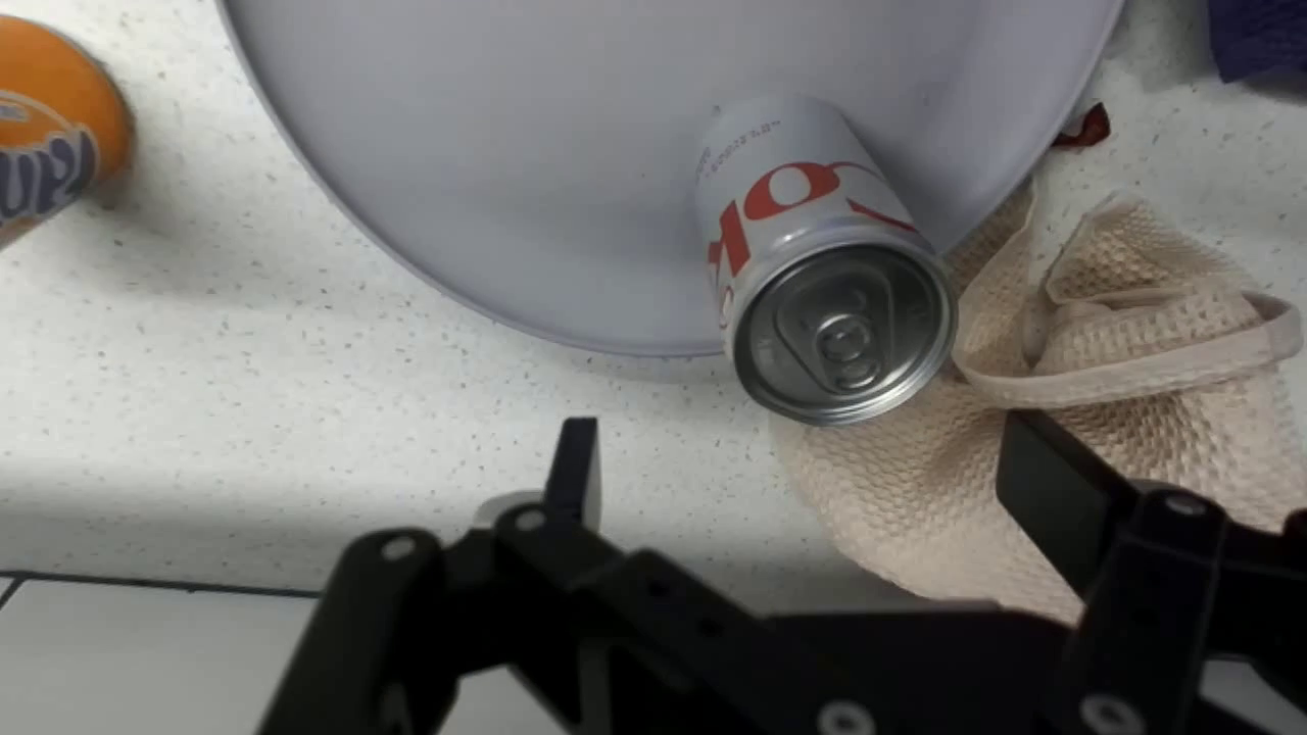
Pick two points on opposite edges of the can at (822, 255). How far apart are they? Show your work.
True span ≈ 5.1 cm
Edge pixels: (711, 284), (917, 232)
Span in pixels = √((917 - 711)² + (284 - 232)²) = 212 px
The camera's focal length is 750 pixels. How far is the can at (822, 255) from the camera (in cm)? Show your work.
Distance = focal length × true span / span in pixels = 750 × 5.1 / 212 = 18.0 cm
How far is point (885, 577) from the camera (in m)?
0.29
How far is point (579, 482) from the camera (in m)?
0.13
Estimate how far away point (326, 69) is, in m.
0.23
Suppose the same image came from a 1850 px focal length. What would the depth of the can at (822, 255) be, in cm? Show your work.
Distance = focal length × true span / span in pixels = 1850 × 5.1 / 212 = 44.5 cm
